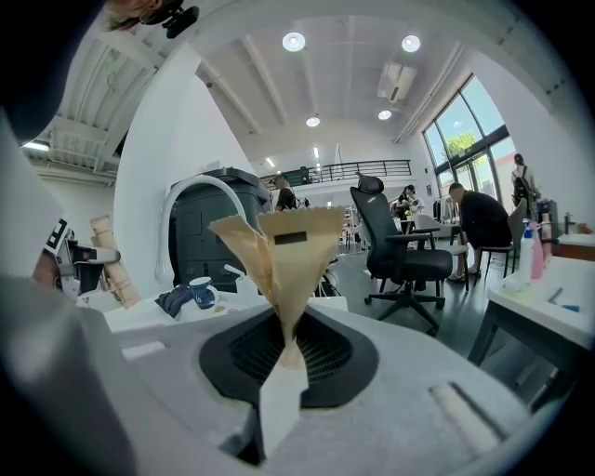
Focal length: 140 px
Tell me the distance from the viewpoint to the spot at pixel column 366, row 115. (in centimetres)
About 399.4 cm

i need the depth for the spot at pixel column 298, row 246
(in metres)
About 0.077 m

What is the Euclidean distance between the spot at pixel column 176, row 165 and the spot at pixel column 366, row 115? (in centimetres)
About 614.2 cm

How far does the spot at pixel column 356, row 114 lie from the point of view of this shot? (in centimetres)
About 405.4 cm

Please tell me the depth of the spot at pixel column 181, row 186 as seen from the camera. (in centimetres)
About 17.9 cm

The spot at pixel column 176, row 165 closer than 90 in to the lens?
Yes

